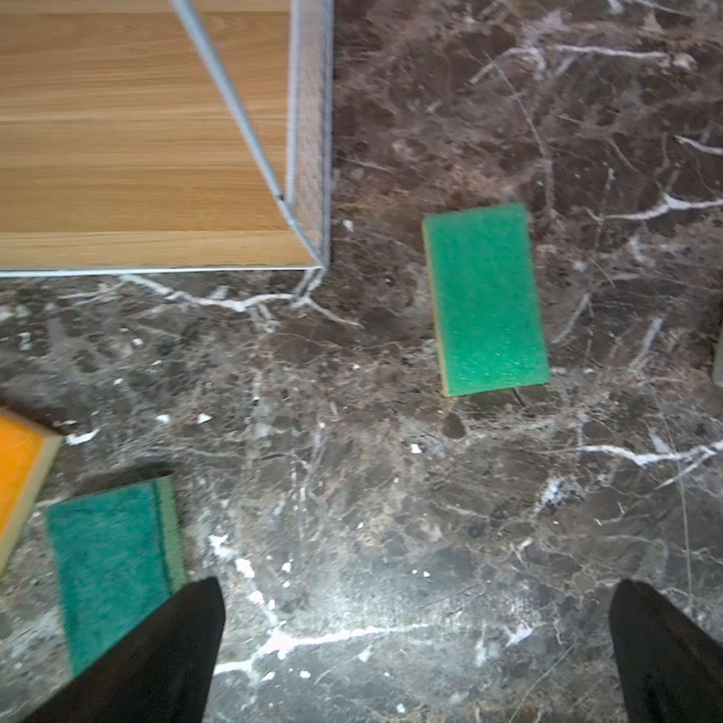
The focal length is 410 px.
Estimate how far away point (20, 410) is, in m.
0.286
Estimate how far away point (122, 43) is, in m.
0.294
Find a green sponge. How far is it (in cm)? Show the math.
Position in the image: (485, 297)
Opposite edges: (471, 209), (497, 389)
Apparent size = √((497 − 471)² + (389 − 209)²) = 182 px
Physical size ≈ 11.6 cm
Distance from the camera = focal length × physical size ÷ apparent size = 410 × 11.6 ÷ 182 = 26.1 cm
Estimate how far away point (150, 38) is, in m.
0.294
